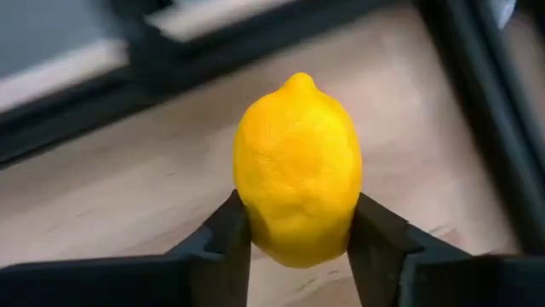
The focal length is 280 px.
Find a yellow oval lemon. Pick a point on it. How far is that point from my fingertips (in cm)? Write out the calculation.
Where the fingertips would meet: at (304, 202), depth ≈ 10.9 cm
Yellow oval lemon: at (297, 170), depth ≈ 8.2 cm
Ahead = object depth - fingertip depth = 8.2 - 10.9 = -2.7 cm
Right of the fingertips ≈ -0.5 cm
Down from the fingertips ≈ -1.4 cm
Straight-line distance = sqrt(ahead^2 + right^2 + down^2) = sqrt((-2.7)^2 + (-0.5)^2 + (-1.4)^2) = 3.1 cm
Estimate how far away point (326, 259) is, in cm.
9.2
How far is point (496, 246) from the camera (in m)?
0.15
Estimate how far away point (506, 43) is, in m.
0.13
